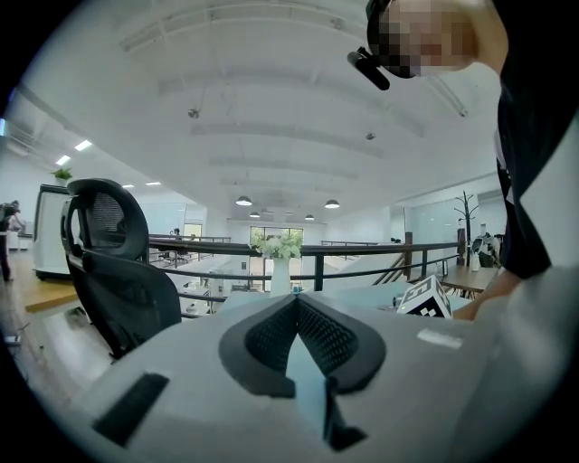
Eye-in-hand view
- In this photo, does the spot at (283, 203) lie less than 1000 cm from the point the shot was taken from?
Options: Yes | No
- Yes
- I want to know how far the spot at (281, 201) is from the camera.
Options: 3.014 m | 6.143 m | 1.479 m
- 6.143 m
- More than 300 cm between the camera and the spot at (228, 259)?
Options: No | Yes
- Yes
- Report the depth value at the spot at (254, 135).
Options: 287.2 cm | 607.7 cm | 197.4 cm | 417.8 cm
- 287.2 cm
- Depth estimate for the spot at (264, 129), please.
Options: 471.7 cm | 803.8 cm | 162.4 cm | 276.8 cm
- 276.8 cm
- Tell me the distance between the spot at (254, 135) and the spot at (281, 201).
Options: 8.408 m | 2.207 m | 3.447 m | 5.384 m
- 3.447 m
